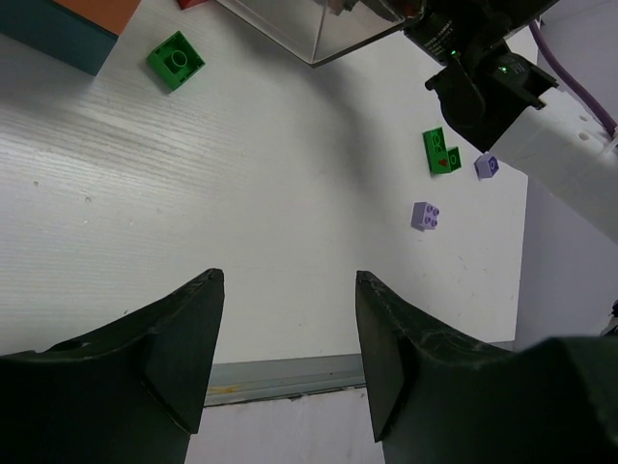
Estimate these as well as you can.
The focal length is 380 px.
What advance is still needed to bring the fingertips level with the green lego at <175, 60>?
about 9.0 inches
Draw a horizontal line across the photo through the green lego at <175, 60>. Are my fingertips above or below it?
below
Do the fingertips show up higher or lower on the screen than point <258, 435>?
higher
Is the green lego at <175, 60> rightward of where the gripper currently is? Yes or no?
no
